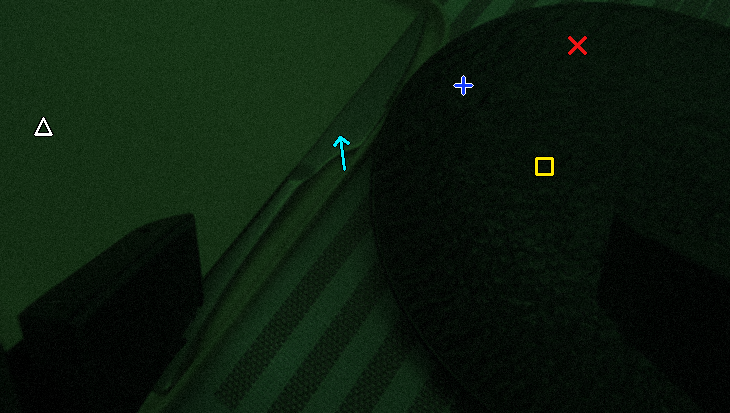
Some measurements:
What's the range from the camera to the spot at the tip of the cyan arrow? The z-distance from the camera to the spot at the tip of the cyan arrow is 20.8 centimeters.
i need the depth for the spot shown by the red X The camera sees the spot shown by the red X at a depth of 20.0 centimeters.
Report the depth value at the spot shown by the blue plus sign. The camera is separated from the spot shown by the blue plus sign by 19.4 centimeters.
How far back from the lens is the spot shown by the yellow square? The spot shown by the yellow square sits 18.1 centimeters from the camera.
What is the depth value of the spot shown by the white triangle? The distance from the camera to the spot shown by the white triangle is 22.7 centimeters.
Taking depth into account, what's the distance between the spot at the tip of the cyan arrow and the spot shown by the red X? The segment joining the spot at the tip of the cyan arrow and the spot shown by the red X has a length of 12.8 centimeters.
